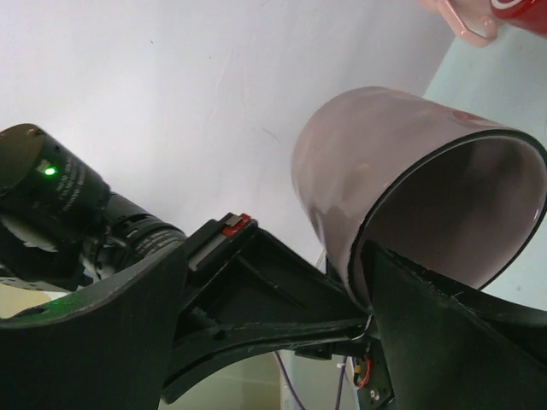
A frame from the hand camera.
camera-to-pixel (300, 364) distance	34 inches
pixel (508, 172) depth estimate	5 inches
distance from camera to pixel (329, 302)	7 inches
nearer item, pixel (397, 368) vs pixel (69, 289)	Pixel (397, 368)
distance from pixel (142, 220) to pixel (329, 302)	5 inches
